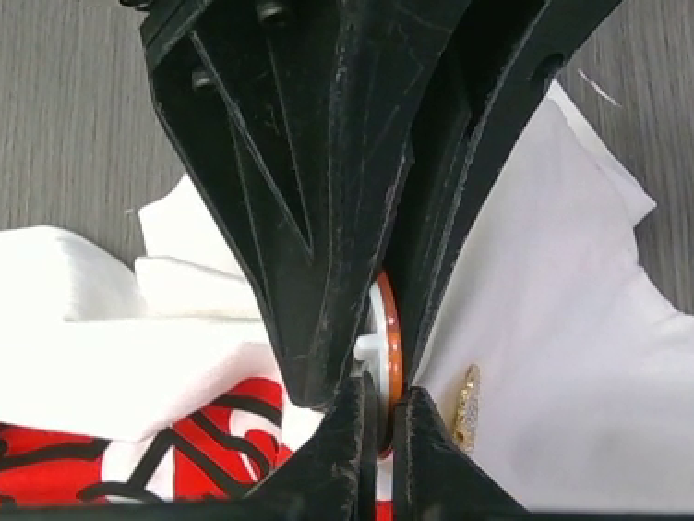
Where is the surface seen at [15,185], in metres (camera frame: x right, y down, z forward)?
(-0.144, -0.032, 0.330)

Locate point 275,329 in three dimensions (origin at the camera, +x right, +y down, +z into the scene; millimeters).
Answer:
(-15, 15, 160)

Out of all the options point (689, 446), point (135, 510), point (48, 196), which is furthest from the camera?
point (48, 196)

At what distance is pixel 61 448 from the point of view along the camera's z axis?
28.5 cm

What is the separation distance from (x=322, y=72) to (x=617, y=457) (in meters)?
0.186

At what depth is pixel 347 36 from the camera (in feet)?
0.355

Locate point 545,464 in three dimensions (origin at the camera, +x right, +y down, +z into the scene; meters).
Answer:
(0.071, 0.073, 0.251)

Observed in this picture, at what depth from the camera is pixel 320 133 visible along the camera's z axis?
0.135 metres

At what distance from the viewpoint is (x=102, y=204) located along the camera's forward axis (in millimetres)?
321

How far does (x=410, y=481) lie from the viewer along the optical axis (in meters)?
0.091

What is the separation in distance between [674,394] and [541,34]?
0.173 meters

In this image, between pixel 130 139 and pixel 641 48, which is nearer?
pixel 641 48

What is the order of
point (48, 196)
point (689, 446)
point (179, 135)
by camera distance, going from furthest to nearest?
1. point (48, 196)
2. point (689, 446)
3. point (179, 135)

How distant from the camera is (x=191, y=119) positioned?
0.519 feet

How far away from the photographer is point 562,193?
0.270 meters

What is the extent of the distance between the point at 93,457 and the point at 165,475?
3.0 centimetres

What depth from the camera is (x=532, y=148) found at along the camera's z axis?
0.272m

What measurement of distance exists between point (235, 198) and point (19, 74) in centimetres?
23.3

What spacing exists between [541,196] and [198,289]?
128 mm

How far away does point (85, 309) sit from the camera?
296mm

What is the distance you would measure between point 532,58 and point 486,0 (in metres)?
0.013

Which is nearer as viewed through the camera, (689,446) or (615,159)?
(689,446)

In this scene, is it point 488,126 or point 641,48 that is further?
point 641,48
